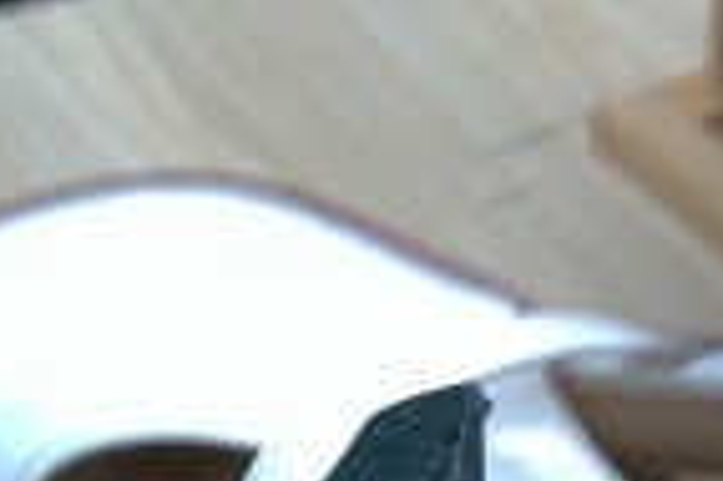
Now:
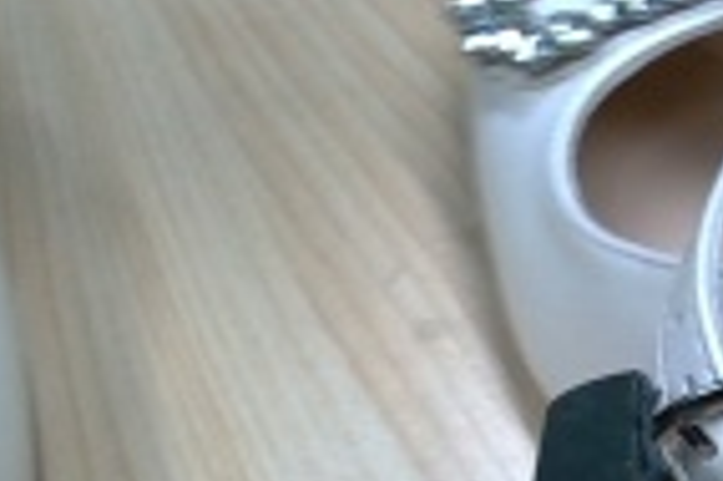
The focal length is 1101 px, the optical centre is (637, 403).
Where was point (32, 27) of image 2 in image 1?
out of view
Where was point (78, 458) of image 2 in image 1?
out of view
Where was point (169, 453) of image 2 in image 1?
out of view
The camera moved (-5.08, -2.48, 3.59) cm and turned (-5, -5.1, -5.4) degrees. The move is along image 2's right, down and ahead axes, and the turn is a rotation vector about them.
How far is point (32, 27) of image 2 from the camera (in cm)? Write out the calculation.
Match in image 1: out of view, so can't triangulate
Depth by eye: about 25.4 cm
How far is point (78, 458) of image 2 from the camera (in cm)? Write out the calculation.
Match in image 1: out of view, so can't triangulate
Depth by eye: about 18.1 cm
